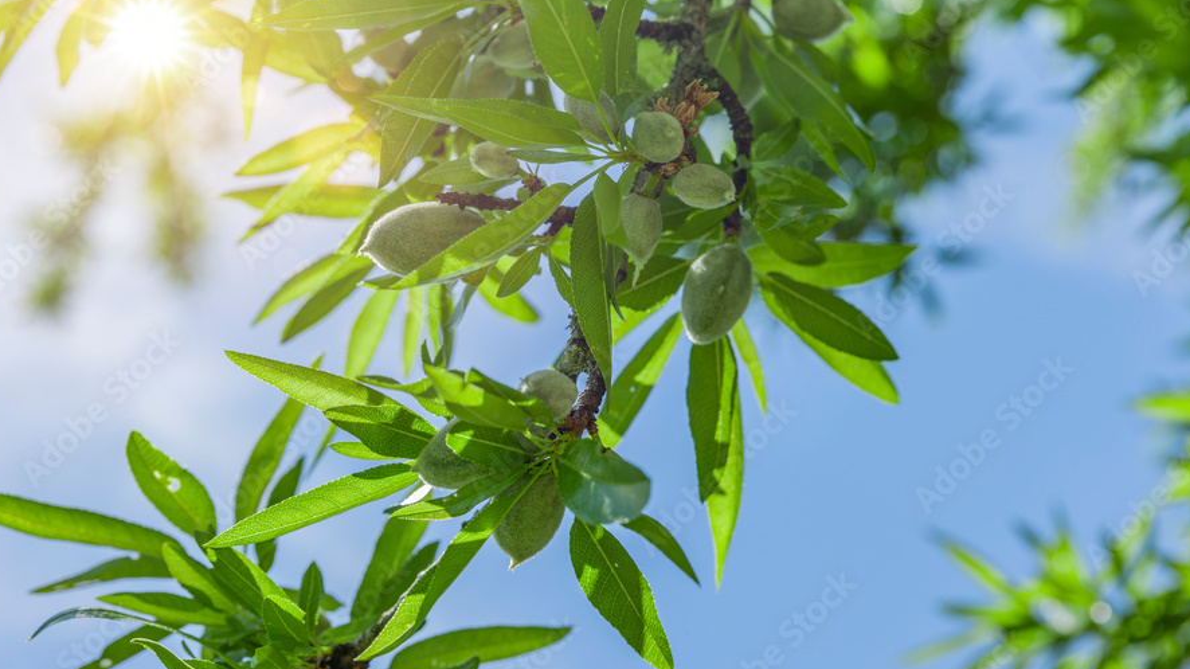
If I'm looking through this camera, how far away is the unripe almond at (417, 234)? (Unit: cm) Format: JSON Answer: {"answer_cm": 28.3}
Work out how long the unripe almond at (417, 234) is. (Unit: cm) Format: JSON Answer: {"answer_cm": 3.5}
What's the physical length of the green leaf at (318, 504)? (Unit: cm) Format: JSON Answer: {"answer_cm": 6.4}
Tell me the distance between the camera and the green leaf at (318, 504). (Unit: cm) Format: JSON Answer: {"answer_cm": 28.6}
